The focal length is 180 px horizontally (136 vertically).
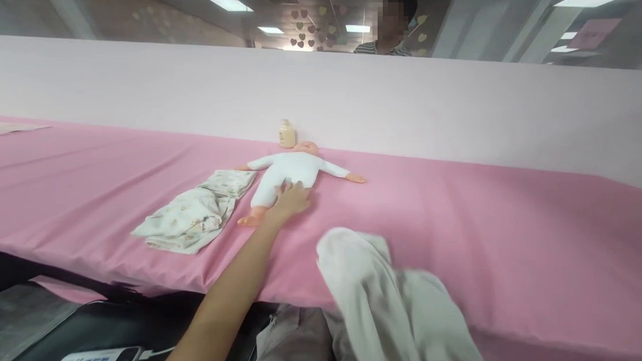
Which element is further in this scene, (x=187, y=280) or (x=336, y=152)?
(x=336, y=152)

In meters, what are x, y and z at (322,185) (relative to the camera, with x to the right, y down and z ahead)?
(0.005, 0.023, 0.598)

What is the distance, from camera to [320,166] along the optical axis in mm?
636

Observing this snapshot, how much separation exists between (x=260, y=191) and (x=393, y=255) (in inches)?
14.57

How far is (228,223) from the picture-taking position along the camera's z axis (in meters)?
0.410

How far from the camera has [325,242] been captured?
359mm

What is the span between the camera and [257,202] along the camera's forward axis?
455 mm

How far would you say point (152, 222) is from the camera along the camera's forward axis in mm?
362

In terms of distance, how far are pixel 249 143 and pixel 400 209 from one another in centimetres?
82.5

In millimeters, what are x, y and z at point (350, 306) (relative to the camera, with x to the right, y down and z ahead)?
(41, 223, 243)

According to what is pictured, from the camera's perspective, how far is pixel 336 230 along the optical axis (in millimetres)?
401

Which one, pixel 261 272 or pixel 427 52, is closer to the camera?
pixel 261 272

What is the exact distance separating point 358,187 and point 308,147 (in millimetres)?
280

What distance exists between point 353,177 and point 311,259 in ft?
1.284

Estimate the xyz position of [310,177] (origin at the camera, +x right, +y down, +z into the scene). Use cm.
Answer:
(-3.2, -1.4, 55.6)

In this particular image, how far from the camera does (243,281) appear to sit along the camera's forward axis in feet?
0.890

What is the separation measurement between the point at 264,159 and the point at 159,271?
47.0 cm

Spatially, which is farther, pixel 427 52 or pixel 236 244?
pixel 427 52

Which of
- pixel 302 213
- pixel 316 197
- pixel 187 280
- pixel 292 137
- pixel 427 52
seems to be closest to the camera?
pixel 187 280

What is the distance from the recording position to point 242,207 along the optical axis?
46.3cm

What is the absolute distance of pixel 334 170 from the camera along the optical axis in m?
0.641

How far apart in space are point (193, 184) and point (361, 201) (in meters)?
0.527

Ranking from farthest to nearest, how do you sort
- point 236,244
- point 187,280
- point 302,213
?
point 302,213 > point 236,244 > point 187,280
